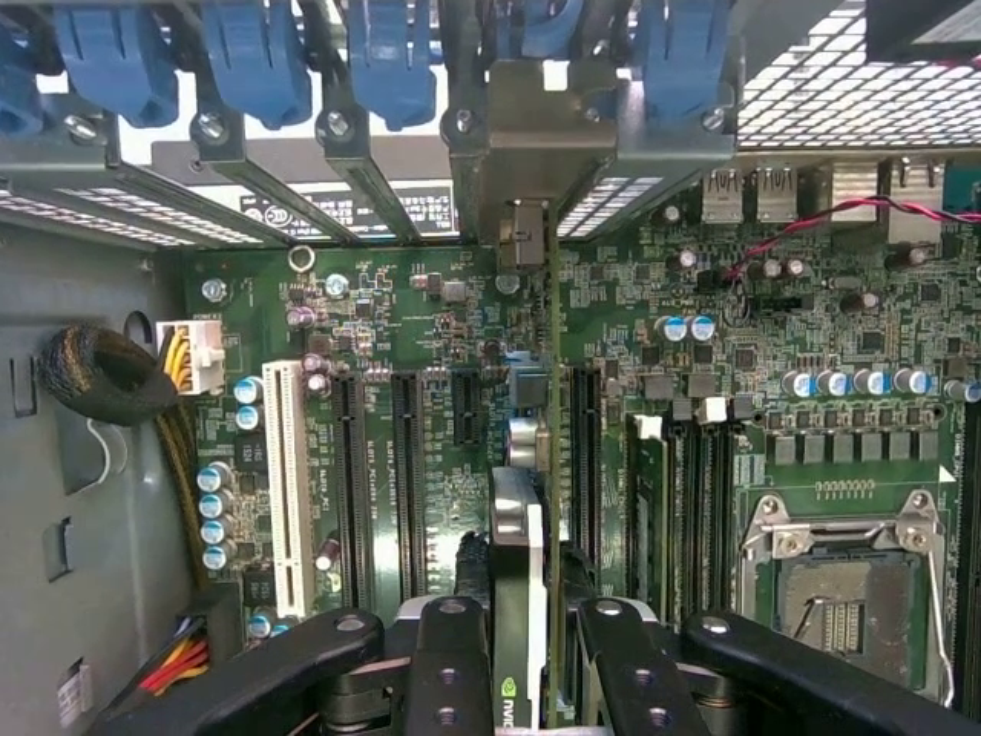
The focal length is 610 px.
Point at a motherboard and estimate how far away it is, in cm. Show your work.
Position in the image: (757, 436)
Edge pixels: (198, 426), (963, 465)
Size in pixels = sqrt((963 - 198)**2 + (465 - 426)**2) = 766 px
True size ~ 27.5 cm
Depth = focal length * true size / size in pixels = 610 * 27.5 / 766 = 21.9 cm
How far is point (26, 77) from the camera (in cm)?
9.0
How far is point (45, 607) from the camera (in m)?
0.147
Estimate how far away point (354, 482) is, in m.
0.212
